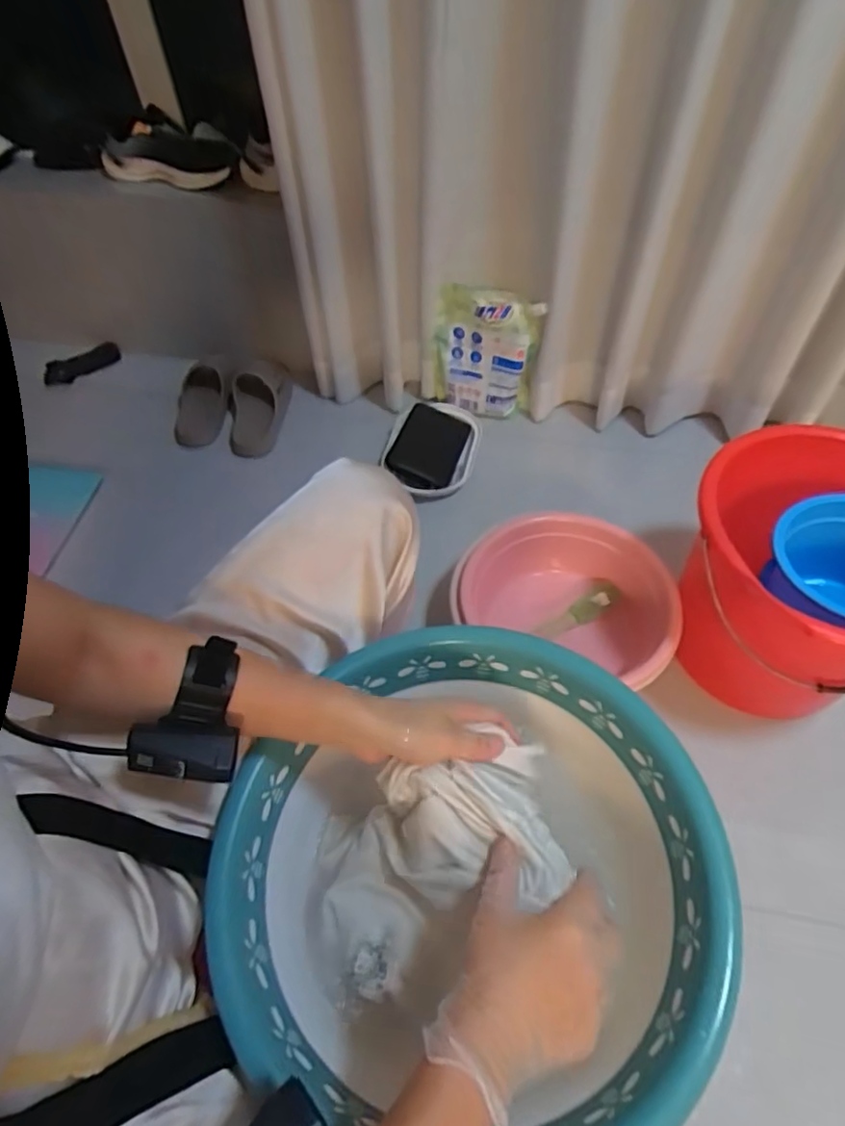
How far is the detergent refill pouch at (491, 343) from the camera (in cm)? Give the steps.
Edge pixels: (503, 291), (473, 414)
True span: about 24.6 cm
Span in the image = sqrt((503 - 473)^2 + (414 - 291)^2) = 127 px
Focal length: about 620 px
Depth = focal length * true span / span in the image = 620 * 24.6 / 127 = 120.1 cm
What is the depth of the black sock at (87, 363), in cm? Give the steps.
Edge pixels: (43, 379), (121, 351)
True span: about 18.8 cm
Span in the image = sqrt((121 - 43)^2 + (379 - 351)^2) = 83 px
Depth = focal length * true span / span in the image = 620 * 18.8 / 83 = 140.4 cm
